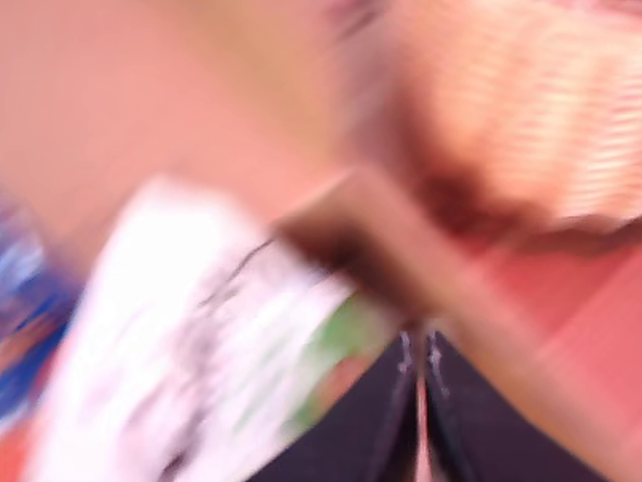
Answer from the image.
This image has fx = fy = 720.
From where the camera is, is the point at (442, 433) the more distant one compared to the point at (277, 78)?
No

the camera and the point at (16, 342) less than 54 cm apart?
Yes

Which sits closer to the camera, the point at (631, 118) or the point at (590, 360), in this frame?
The point at (631, 118)

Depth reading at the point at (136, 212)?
Around 26.2 cm

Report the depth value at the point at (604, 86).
Around 23.4 cm

